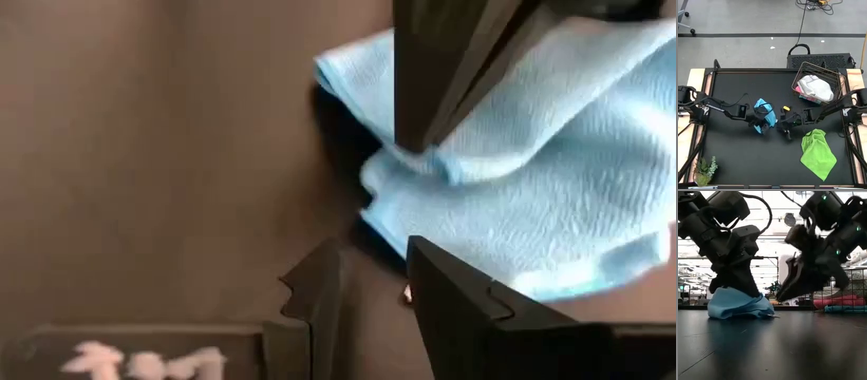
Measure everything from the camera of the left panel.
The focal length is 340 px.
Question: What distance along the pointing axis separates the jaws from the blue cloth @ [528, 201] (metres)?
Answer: 0.041 m

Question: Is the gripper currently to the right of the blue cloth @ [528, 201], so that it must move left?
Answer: no

